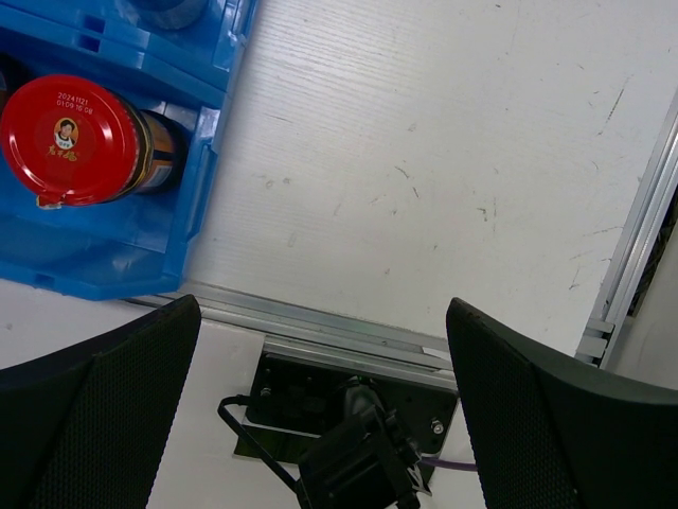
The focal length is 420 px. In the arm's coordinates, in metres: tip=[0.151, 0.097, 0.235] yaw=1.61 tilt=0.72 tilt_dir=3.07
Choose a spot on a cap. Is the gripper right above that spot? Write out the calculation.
Cap: at (69, 140)
Spot straight below the gripper: (309, 235)
Offset right in the image ≈ -0.125 m
Offset up in the image ≈ 0.065 m
Image right, in the arm's axes = (cos(yaw), sin(yaw)) = (cos(1.61), sin(1.61)) = (-0.039, 0.999)
Image up, in the arm's axes = (-sin(yaw), cos(yaw)) = (-0.999, -0.039)
Move = offset right × image right + offset up × image up = -0.125 × (-0.039, 0.999) + 0.065 × (-0.999, -0.039) = (-0.060, -0.127) m
Target = tip + move = (0.151, 0.097) + (-0.060, -0.127) = (0.091, -0.030) m
Distance to move = √((-0.060)² + (-0.127)²) = 0.140 m
Lined up (within 0.02 m)? 0.140 ≥ 0.02, so no
